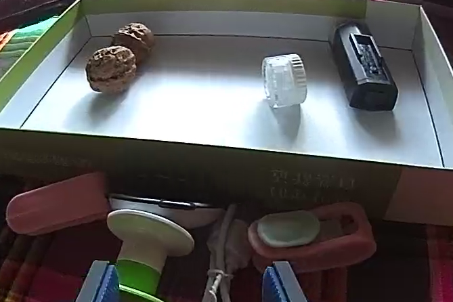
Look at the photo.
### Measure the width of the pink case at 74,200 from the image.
about 1.9 cm

